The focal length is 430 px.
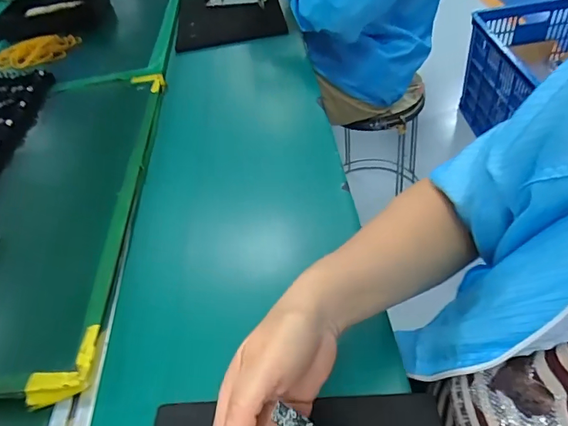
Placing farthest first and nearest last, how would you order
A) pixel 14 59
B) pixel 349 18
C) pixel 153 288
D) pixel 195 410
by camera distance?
pixel 153 288 > pixel 14 59 > pixel 349 18 > pixel 195 410

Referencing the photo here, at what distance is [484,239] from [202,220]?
0.882 m

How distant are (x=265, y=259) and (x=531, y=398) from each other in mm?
1012

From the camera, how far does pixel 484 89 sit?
1.582 m

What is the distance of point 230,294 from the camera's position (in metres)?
1.242

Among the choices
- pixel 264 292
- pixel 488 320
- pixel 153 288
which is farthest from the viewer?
pixel 264 292

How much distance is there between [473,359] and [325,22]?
0.658 meters

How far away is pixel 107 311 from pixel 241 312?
80.6 cm

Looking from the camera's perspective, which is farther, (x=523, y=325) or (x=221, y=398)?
(x=221, y=398)

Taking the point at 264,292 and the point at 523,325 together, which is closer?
the point at 523,325

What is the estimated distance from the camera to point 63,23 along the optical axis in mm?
1013

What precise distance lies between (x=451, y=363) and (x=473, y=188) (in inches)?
5.31

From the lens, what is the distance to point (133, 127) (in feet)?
2.523

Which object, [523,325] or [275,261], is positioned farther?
[275,261]

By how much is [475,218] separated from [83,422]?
0.401 metres

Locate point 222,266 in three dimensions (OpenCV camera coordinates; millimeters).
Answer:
(-175, 152, 1218)

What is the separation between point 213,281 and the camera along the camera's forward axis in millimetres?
1217

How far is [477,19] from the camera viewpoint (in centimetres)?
143.7

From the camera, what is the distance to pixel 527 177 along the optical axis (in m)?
0.276

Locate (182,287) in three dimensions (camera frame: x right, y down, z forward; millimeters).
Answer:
(-282, 206, 1187)

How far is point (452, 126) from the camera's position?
177.7 cm

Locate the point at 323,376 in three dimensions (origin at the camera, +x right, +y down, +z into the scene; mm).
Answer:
(30, 125, 333)

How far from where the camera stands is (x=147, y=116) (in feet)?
2.500
